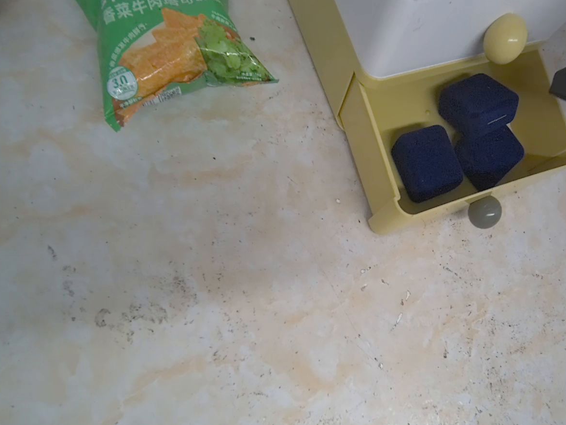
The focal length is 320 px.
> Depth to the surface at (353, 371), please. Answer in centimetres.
25.4 centimetres
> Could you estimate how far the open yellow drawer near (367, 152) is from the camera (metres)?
0.265 metres
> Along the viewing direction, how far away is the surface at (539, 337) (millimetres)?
275 millimetres
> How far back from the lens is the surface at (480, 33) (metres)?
0.227 metres
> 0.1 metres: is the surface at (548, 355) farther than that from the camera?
yes
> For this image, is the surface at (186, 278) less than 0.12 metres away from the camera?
no
